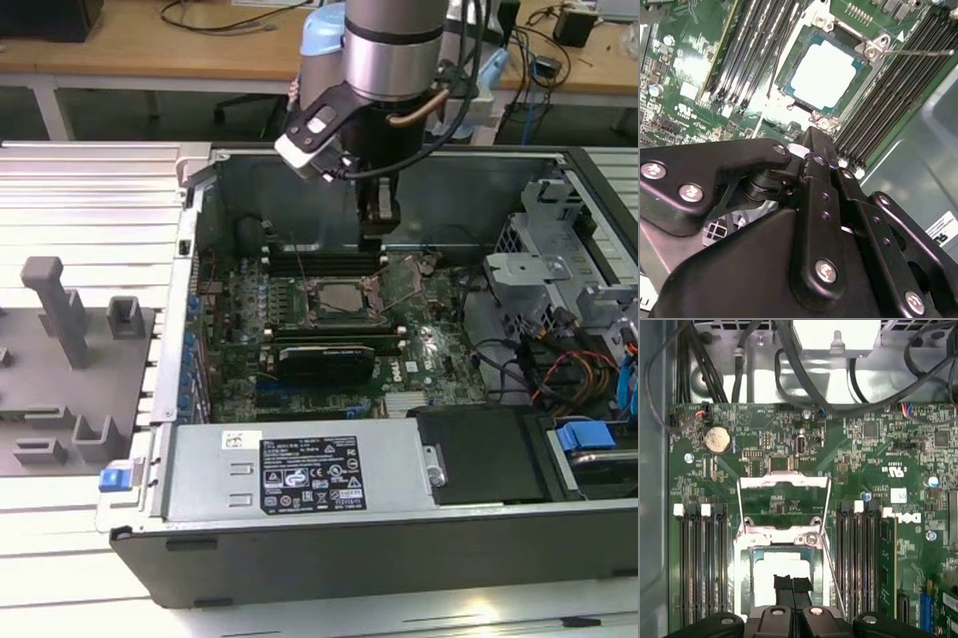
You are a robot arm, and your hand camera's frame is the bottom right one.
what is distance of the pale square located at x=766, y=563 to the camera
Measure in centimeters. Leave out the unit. 24.0
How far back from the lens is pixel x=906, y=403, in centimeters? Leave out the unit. 23.9
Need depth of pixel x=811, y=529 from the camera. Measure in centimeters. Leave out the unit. 24.7
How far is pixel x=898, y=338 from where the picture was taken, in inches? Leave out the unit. 10.6
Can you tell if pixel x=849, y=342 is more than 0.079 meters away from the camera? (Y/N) Y
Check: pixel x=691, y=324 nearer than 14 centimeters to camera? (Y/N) N
